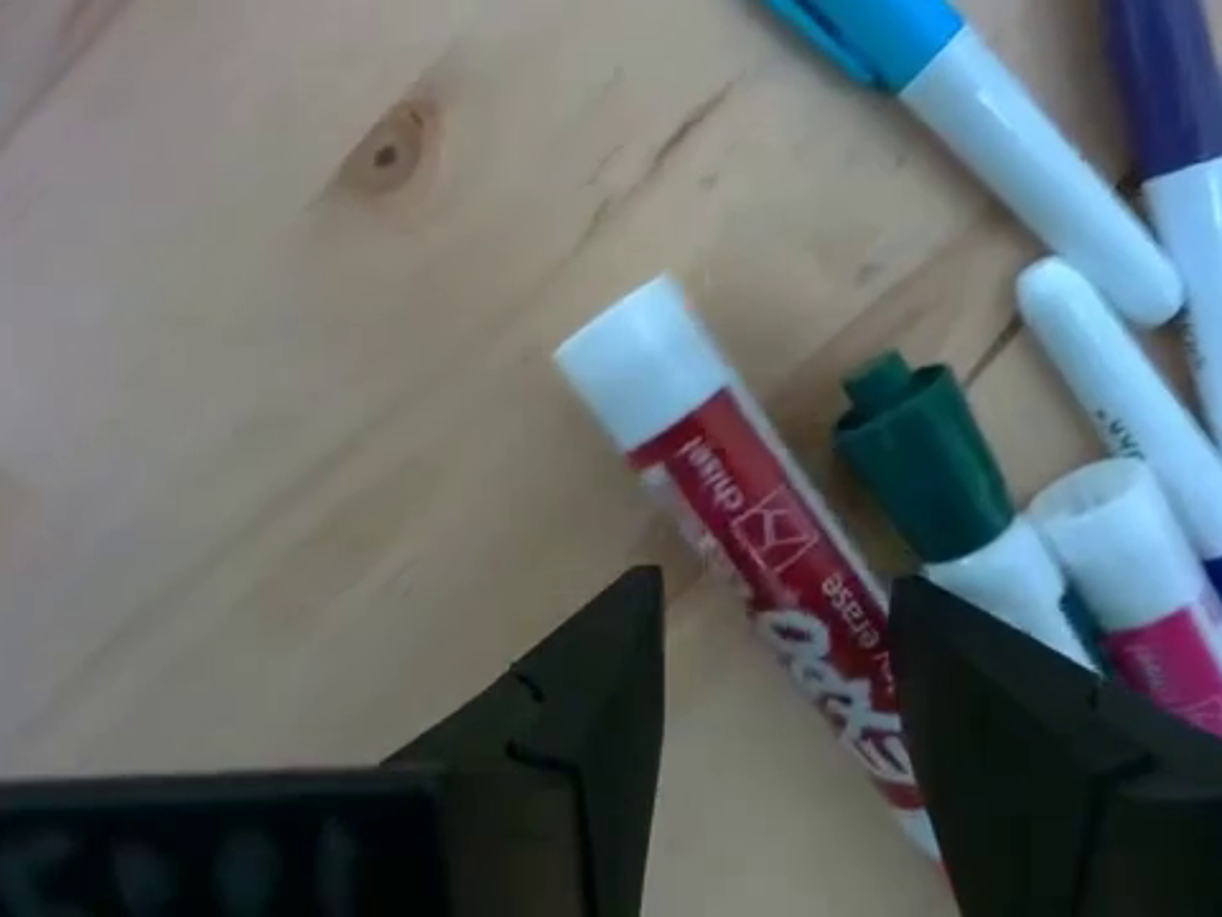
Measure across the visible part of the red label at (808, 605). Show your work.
Physical span ~ 1.4 cm
Endpoints: (765, 638), (855, 571)
Span in the image = sqrt((855 - 765)**2 + (638 - 571)**2) = 112 px
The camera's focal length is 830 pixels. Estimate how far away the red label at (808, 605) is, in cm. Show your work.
Distance = focal length * physical span / span in the image = 830 * 1.4 / 112 = 10.4 cm
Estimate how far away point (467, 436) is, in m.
0.11
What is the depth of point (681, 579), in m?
0.12
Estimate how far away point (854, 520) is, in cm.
11.7
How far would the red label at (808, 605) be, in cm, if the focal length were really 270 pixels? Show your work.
Distance = focal length * physical span / span in the image = 270 * 1.4 / 112 = 3.4 cm
